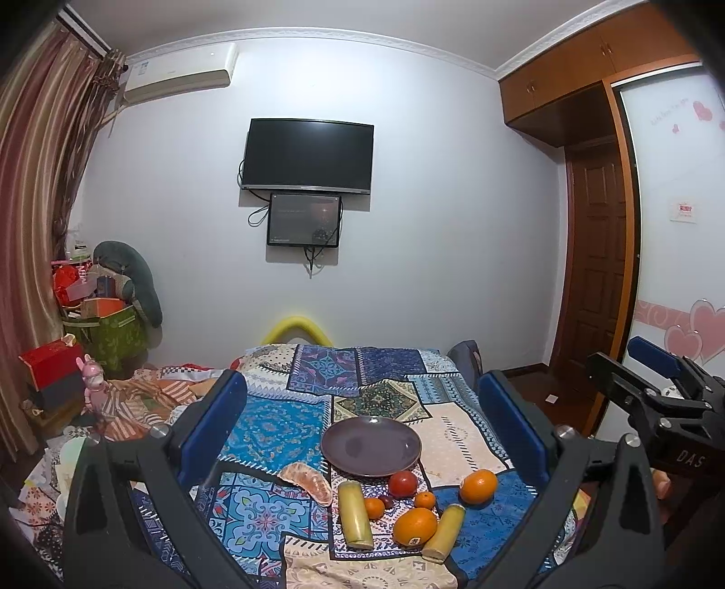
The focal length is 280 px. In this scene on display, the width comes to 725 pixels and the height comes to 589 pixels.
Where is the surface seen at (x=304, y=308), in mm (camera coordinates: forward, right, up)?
(1594, -345, -93)

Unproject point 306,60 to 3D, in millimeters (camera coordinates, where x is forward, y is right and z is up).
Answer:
(1324, -374, 1519)

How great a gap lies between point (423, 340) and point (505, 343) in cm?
74.1

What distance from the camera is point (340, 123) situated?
55.11 inches

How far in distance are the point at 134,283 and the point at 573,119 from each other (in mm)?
3003

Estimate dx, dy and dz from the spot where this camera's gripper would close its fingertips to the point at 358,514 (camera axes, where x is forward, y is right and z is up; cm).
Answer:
(15.7, -0.7, -26.4)

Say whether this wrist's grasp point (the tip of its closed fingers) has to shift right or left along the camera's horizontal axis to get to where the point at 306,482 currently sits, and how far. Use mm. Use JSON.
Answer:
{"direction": "left", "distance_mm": 92}

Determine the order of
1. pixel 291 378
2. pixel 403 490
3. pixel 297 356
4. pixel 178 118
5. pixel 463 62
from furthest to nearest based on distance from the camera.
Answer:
1. pixel 463 62
2. pixel 178 118
3. pixel 297 356
4. pixel 291 378
5. pixel 403 490

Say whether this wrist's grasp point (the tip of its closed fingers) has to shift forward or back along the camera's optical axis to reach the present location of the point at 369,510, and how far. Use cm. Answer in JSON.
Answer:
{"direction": "forward", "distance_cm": 18.2}

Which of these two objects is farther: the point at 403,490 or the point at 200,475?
the point at 403,490

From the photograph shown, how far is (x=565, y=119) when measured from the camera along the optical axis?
1.281 meters

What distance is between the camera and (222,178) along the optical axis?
1375 mm

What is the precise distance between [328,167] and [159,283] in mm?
1230

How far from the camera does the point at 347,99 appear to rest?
1435 mm

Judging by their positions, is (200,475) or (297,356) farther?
(297,356)

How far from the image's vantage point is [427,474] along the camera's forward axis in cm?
41.6

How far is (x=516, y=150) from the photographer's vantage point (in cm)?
172.0

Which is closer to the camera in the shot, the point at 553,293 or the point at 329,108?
the point at 329,108

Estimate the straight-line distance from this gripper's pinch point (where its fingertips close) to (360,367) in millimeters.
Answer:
756

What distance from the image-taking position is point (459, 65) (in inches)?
59.72

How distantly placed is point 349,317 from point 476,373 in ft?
2.907

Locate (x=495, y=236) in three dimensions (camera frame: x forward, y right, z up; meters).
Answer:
(1.778, 0.929, 0.390)

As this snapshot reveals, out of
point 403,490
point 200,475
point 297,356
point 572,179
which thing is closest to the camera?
point 200,475

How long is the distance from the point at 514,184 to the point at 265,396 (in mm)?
2064

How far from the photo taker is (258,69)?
1.276 metres

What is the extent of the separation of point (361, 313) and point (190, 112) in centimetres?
172.8

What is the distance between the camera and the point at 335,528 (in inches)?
11.38
